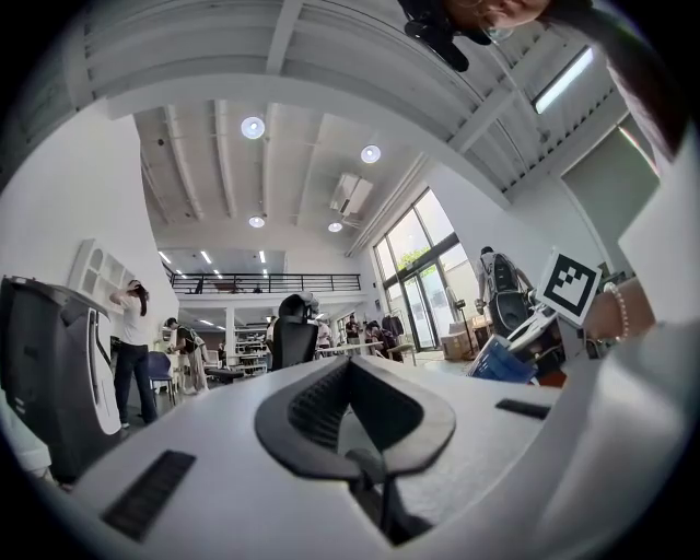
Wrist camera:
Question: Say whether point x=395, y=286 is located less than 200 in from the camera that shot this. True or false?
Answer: False.

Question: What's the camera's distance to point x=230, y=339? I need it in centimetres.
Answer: ~457.3 cm.

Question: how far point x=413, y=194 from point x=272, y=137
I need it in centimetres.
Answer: ~448.4 cm.

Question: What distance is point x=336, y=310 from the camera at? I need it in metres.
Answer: ~7.056 m.

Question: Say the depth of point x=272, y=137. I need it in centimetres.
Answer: ~347.6 cm.

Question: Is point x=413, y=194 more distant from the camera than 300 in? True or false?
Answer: False.

